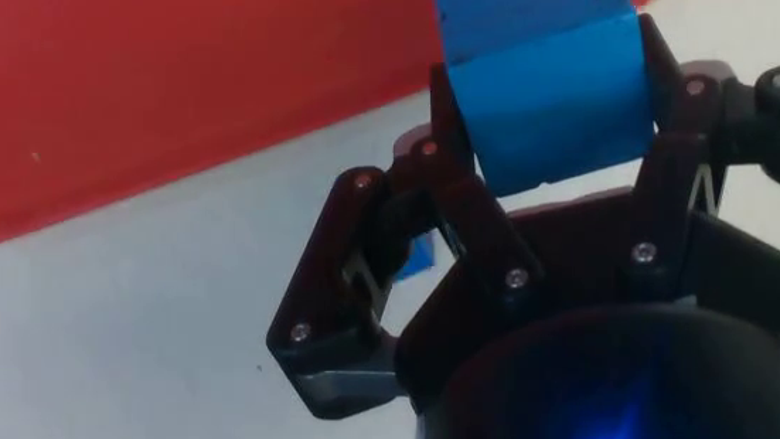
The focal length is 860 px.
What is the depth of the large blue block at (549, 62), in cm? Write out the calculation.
Actual size ~ 4.3 cm
Opposite edges: (453, 92), (640, 35)
Size in pixels = sqrt((640 - 453)**2 + (92 - 35)**2) = 195 px
Distance from the camera = focal length * actual size / size in pixels = 860 * 4.3 / 195 = 19.0 cm
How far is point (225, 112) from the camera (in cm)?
38.6
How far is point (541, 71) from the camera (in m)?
0.196
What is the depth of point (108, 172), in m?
0.399
